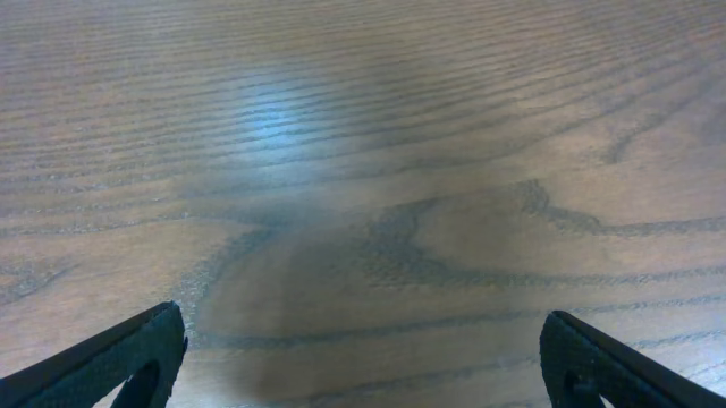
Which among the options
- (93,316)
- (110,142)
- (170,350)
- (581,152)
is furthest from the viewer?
(581,152)

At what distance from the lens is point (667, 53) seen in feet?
0.729

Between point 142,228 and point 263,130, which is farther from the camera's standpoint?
point 263,130

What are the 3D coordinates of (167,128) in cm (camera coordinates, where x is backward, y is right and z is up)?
(-17.5, -9.2, 3.5)

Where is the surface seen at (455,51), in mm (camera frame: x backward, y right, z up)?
(-208, 54, 86)

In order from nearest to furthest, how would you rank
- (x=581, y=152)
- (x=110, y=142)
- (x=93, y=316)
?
1. (x=93, y=316)
2. (x=110, y=142)
3. (x=581, y=152)

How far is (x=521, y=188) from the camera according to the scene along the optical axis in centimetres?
18.1

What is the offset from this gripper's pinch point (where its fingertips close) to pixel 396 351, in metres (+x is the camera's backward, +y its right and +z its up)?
(-0.055, 0.015, -0.026)

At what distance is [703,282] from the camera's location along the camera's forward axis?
0.173m

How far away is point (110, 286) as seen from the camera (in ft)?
0.486

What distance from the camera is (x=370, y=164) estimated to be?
0.584 ft

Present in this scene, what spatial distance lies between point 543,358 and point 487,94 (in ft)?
0.478

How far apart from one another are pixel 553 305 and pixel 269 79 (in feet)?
0.570

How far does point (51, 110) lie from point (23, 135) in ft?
0.053

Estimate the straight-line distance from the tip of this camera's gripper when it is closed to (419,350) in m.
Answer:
0.066

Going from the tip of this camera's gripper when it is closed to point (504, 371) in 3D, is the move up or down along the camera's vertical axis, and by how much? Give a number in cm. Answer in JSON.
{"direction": "down", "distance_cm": 3.5}

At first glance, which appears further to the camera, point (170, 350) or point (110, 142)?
point (110, 142)

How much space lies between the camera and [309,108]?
0.186m

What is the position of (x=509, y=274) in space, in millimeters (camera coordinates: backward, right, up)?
(-165, 68, -33)

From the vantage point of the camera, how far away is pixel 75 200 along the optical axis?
0.522 ft

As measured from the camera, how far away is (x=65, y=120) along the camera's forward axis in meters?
0.171

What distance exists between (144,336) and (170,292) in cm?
7.7

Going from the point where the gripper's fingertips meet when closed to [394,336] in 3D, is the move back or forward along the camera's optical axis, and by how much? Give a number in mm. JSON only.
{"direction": "forward", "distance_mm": 57}

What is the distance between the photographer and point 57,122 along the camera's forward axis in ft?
0.560

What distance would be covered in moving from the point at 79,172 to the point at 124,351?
127 mm

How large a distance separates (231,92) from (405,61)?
9.4cm

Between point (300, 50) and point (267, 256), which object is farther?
point (300, 50)
